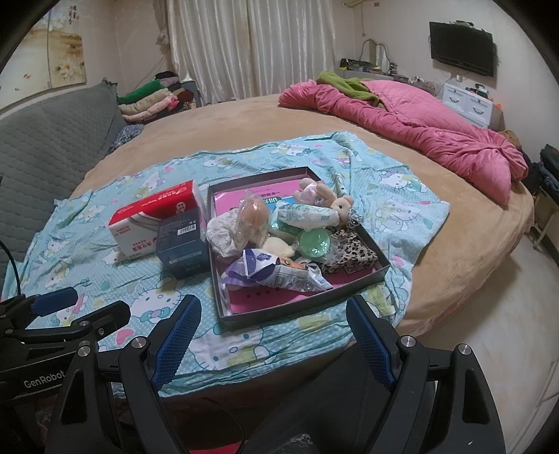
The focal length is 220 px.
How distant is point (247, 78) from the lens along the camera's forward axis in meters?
2.236

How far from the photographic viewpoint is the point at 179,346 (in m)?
0.083

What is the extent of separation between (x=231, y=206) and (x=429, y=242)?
0.379 meters

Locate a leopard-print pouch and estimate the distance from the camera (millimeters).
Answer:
(349, 257), 263 millimeters

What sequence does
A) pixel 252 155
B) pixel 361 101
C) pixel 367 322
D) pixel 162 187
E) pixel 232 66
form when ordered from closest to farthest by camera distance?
pixel 367 322 < pixel 162 187 < pixel 252 155 < pixel 361 101 < pixel 232 66

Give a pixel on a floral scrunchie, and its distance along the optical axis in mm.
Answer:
[224,234], 294 mm

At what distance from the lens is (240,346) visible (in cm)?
22.9

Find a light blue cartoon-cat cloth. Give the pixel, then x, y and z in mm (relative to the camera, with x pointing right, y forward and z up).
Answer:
(395, 206), at (233, 372, 63)

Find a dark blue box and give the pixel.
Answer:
(182, 241)

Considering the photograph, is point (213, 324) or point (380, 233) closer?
point (213, 324)

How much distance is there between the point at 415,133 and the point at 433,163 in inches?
5.03

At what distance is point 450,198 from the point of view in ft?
1.281

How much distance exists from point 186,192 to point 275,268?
20.4 centimetres

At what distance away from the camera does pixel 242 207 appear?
0.283m

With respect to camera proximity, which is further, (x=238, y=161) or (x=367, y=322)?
(x=238, y=161)

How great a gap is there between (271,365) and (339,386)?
8.3 cm

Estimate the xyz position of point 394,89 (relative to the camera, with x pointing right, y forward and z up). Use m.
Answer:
(0.616, 0.794, 0.779)

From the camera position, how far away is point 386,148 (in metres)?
0.608

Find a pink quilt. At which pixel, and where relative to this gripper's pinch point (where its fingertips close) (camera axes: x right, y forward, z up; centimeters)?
(419, 129), offset (49.9, 42.7, 41.7)

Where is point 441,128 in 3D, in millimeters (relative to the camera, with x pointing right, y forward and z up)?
(639, 564, 425)

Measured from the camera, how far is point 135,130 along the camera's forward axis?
1226mm

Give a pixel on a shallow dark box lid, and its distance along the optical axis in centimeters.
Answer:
(300,309), 24.4 centimeters

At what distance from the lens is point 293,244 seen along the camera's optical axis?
28.5 cm
